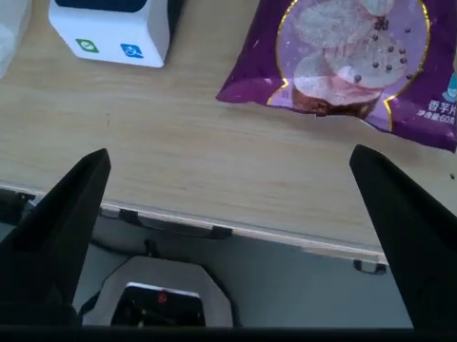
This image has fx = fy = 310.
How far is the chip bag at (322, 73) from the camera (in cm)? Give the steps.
Physical size ~ 16.4 cm
Opposite edges: (231, 71), (455, 76)
Size in pixels = sqrt((455 - 231)**2 + (76 - 71)**2) = 224 px
Depth = focal length * physical size / size in pixels = 310 * 16.4 / 224 = 22.7 cm
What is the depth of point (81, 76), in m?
0.293
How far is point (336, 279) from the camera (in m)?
1.050
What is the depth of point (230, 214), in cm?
25.2
